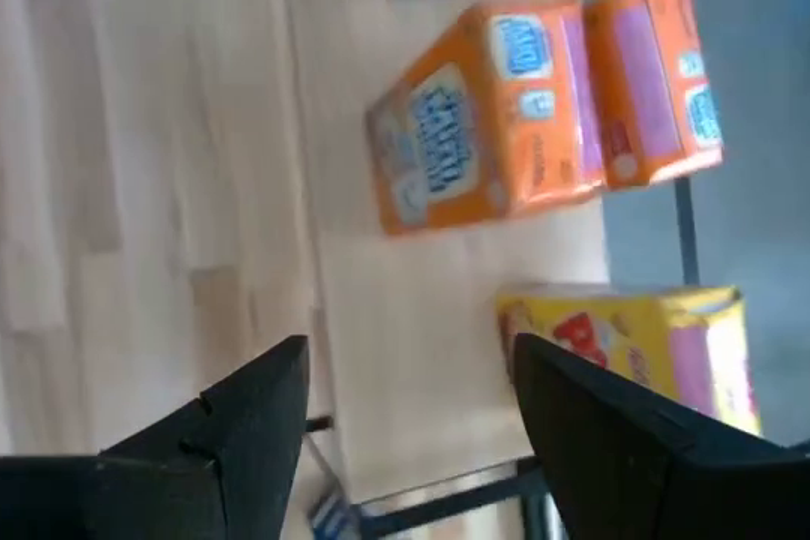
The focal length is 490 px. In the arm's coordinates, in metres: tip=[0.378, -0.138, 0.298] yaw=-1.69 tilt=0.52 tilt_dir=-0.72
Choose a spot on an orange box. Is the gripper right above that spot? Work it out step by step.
Orange box: pixel (483, 125)
Where the gripper would land: (270, 315)
Gap right in the image: about 0.044 m
Gap up in the image: about 0.074 m
Image right, in the arm's axes = (cos(yaw), sin(yaw)) = (cos(-1.69), sin(-1.69)) = (-0.119, -0.993)
Image up, in the arm's axes = (-sin(yaw), cos(yaw)) = (0.993, -0.119)
Move = gap right * image right + gap up * image up = 0.044 * (-0.119, -0.993) + 0.074 * (0.993, -0.119) = (0.068, -0.052) m
Goal = tip + move = (0.378, -0.138) + (0.068, -0.052) = (0.446, -0.190) m
Distance to move = sqrt(0.068^2 + (-0.052)^2) = 0.086 m
Lined up (within 0.02 m)? 0.086 >= 0.02, so no
